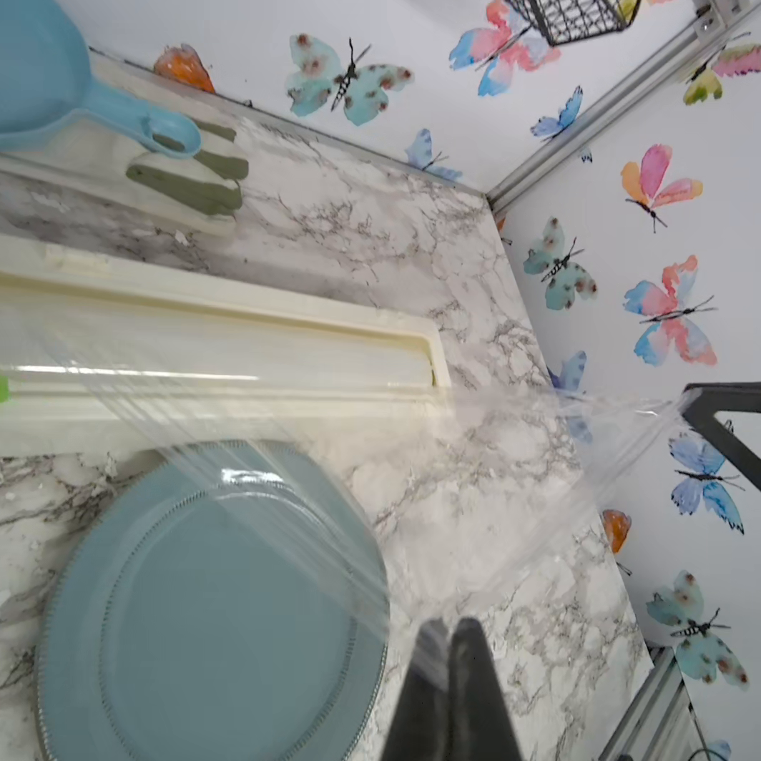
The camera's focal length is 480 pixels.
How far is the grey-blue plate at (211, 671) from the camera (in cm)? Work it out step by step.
Physical size ≈ 19.9 cm
Edge pixels: (46, 614), (352, 614)
Size in pixels = 352 − 46 = 306 px
Distance from the camera = focal length × physical size / size in pixels = 480 × 19.9 / 306 = 31.2 cm
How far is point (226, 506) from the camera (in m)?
0.34
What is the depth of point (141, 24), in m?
0.42
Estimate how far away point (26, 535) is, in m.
0.27
